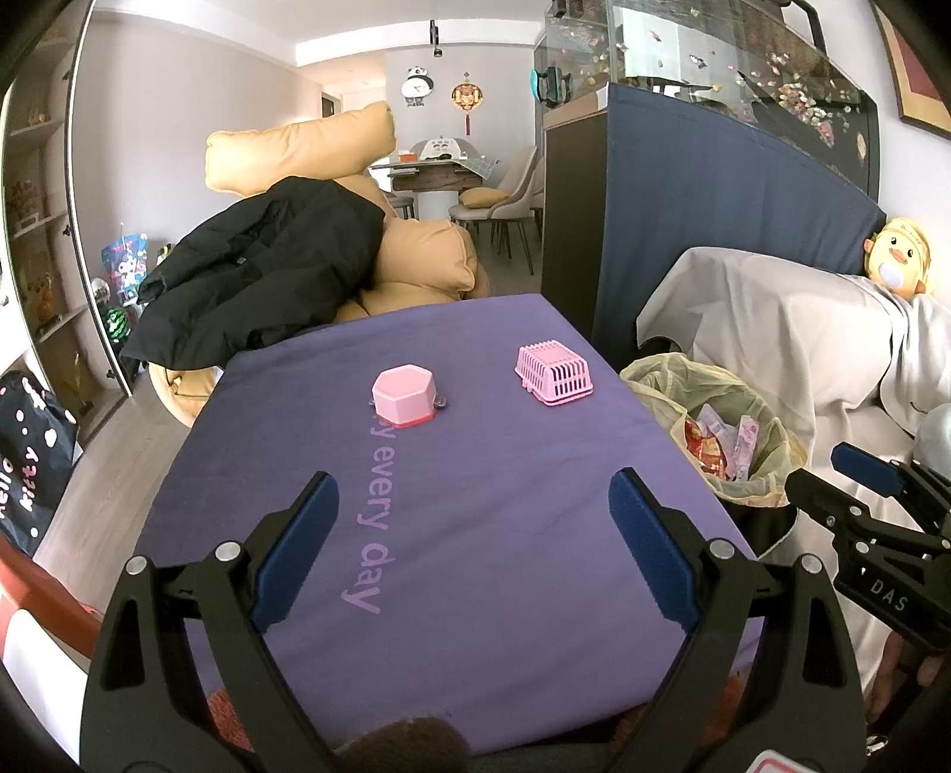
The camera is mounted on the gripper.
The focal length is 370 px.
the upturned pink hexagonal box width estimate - 0.065 m
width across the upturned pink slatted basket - 0.073 m
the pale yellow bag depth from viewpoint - 0.434 m
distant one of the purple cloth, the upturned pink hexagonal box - the upturned pink hexagonal box
